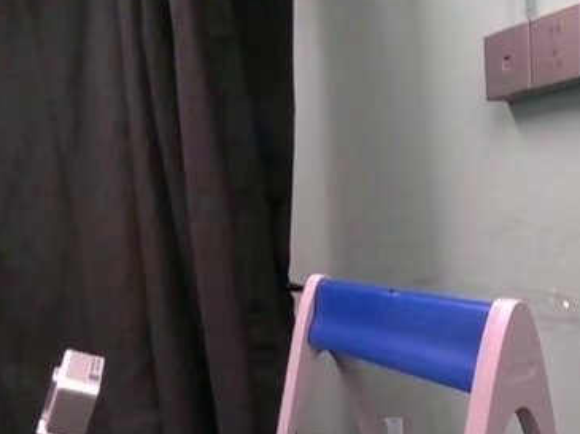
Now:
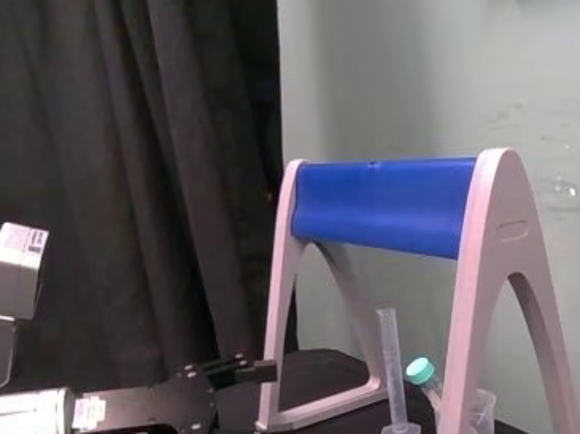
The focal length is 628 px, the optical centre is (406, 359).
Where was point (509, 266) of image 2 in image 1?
[516, 402]
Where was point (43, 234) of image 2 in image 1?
[99, 361]
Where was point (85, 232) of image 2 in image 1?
[95, 310]
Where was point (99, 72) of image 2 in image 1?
[125, 165]
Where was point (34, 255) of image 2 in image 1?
[93, 383]
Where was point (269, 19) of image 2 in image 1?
[287, 124]
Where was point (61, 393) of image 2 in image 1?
out of view
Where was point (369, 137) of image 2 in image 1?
[374, 234]
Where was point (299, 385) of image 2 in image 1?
out of view
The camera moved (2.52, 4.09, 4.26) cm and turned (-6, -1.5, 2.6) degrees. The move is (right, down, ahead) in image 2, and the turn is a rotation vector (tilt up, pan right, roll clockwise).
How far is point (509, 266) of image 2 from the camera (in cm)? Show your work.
In image 1: (516, 402)
Lens distortion: small
Corrected for the turn = (516, 402) rotated by (6, 1.5, -2.6) degrees = (533, 331)
Parallax in y = 331 - 266 = 65 px
Pixels from centre = 331 - 359 = -28 px
Depth = (focal length * move down - pixels from centre * move ahead) / parallax = (628 * 4.09 - (-28) * 4.26) / 65 = (2568.52 - (-119.28)) / 65 = 2687.8 / 65 = 41.4 cm
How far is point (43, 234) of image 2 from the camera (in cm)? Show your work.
In image 1: (99, 361)
Lens distortion: small
Corrected for the turn = (99, 361) rotated by (6, 1.5, -2.6) degrees = (117, 309)
Parallax in y = 309 - 234 = 75 px
Pixels from centre = 309 - 359 = -50 px
Depth = (focal length * move down - pixels from centre * move ahead) / parallax = (628 * 4.09 - (-50) * 4.26) / 75 = (2568.52 - (-213)) / 75 = 2781.52 / 75 = 37.1 cm
